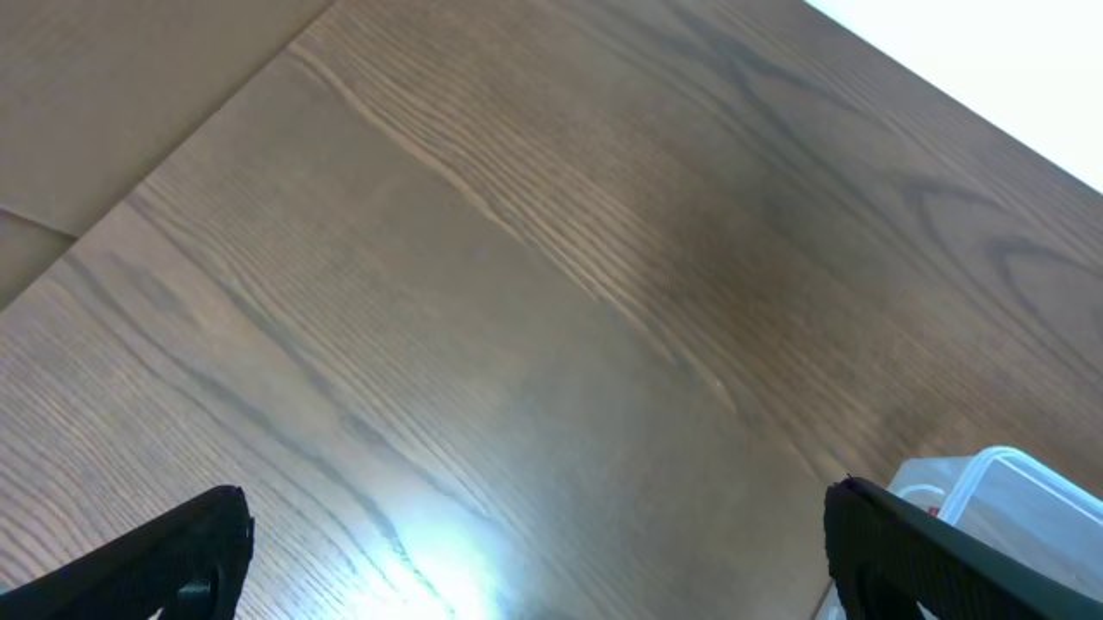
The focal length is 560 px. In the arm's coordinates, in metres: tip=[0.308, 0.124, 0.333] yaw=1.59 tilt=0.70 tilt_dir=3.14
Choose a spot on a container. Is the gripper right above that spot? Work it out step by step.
Container: pixel (1017, 491)
Where the gripper would land: (545, 463)
Gap right in the image ~ 0.312 m
Gap up in the image ~ -0.015 m
Image right, in the arm's axes = (cos(yaw), sin(yaw)) = (cos(1.59), sin(1.59)) = (-0.019, 1.000)
Image up, in the arm's axes = (-sin(yaw), cos(yaw)) = (-1.000, -0.019)
Move = gap right * image right + gap up * image up = 0.312 * (-0.019, 1.000) + (-0.015) * (-1.000, -0.019) = (0.009, 0.312) m
Goal = tip + move = (0.308, 0.124) + (0.009, 0.312) = (0.317, 0.436) m
Length of the move = sqrt(0.009**2 + 0.312**2) = 0.312 m
Lined up (within 0.02 m)? 0.312 >= 0.02, so no
